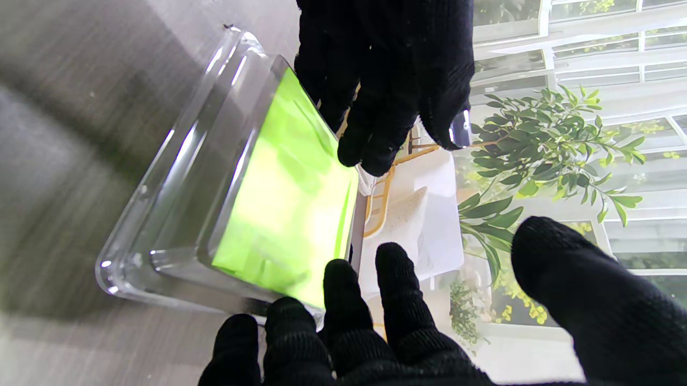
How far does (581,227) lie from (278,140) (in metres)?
0.527

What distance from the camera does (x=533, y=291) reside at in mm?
74

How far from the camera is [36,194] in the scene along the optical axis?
111 millimetres

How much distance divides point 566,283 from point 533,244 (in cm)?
1.4

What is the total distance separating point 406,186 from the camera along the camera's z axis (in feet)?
2.035

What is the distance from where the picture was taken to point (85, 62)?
0.128m

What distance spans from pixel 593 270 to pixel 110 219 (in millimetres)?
182

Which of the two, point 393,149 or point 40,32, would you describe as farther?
point 393,149

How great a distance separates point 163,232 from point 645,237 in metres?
0.611

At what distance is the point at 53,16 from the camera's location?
0.373 feet

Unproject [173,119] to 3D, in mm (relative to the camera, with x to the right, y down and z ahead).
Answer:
(-105, -42, 173)

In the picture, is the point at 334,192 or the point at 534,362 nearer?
the point at 334,192

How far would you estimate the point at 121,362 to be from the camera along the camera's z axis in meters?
0.141

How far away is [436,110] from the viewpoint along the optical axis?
0.122 m

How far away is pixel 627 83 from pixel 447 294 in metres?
0.560

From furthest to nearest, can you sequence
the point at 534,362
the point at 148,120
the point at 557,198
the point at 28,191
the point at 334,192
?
1. the point at 557,198
2. the point at 534,362
3. the point at 334,192
4. the point at 148,120
5. the point at 28,191

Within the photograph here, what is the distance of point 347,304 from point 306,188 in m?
0.076

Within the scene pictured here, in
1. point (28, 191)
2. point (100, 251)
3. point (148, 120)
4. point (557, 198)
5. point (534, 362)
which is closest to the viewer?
point (28, 191)

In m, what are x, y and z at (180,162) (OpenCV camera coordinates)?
(-0.069, -0.012, 0.119)

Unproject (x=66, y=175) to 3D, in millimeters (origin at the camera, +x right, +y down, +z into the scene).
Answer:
(-118, -6, 120)

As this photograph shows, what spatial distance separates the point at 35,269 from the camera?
0.110 meters

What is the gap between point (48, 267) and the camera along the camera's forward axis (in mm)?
114

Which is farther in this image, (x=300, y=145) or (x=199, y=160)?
(x=300, y=145)
